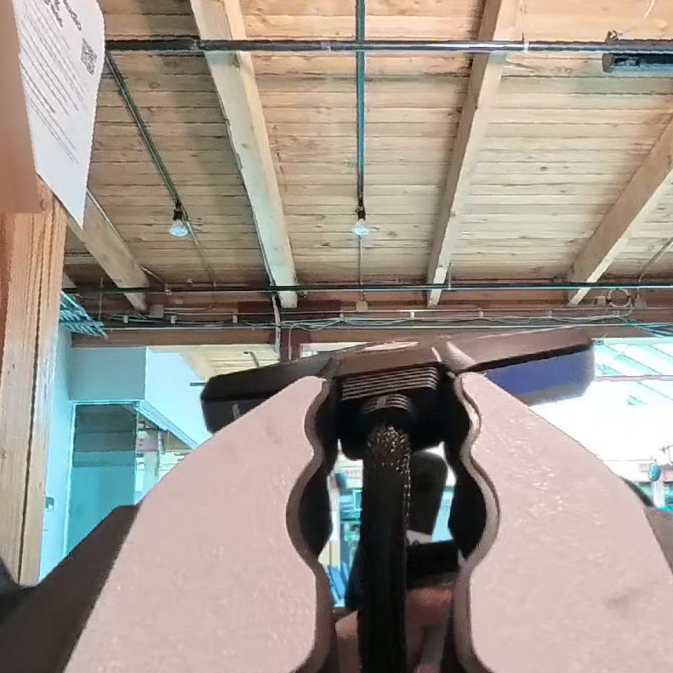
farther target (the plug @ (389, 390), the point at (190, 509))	The plug @ (389, 390).
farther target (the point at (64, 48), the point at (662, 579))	The point at (64, 48).
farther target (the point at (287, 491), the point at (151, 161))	The point at (151, 161).
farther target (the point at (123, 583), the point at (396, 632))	The point at (396, 632).
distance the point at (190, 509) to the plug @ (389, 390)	0.049 m.
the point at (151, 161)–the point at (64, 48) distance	3.434 m.
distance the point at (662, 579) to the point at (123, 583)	0.065 m.
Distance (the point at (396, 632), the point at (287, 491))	0.032 m.
